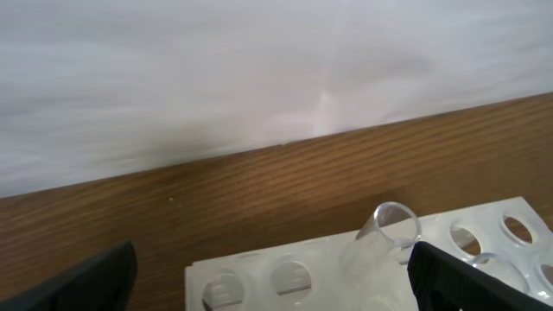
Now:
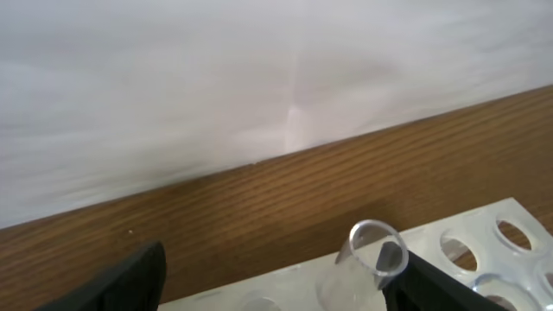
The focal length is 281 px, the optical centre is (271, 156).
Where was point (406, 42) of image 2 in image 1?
[443, 39]
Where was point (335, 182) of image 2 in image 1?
[358, 168]
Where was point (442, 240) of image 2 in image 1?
[452, 228]
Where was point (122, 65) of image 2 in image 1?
[179, 48]
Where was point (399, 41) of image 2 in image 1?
[436, 37]
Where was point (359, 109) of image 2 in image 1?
[387, 100]
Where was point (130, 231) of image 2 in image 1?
[171, 199]
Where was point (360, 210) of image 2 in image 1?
[381, 196]
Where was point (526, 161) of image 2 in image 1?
[545, 161]
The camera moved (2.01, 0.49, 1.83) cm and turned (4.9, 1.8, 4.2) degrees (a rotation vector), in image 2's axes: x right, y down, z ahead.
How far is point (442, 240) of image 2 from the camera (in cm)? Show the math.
In image 1: (452, 228)
Lens distortion: small
With the camera's turn undone = (452, 228) rotated by (-4.9, -1.8, -4.2) degrees = (449, 239)
Parallax in x = 449 - 442 = 7 px, too small to triangulate
Estimated depth ≈ 22.4 cm
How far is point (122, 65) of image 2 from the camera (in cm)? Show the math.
In image 1: (179, 48)
Lens distortion: small
With the camera's turn undone = (179, 48) rotated by (-4.9, -1.8, -4.2) degrees = (165, 81)
Parallax in x = 165 - 122 = 43 px
Pixels from centre = 165 - 271 = -106 px
Depth = (focal length * move right - pixels from centre * move ahead) / parallax = (281 * 2.01 - (-106) * 1.83) / 43 = (564.81 - (-193.98)) / 43 = 758.79 / 43 = 17.6 cm
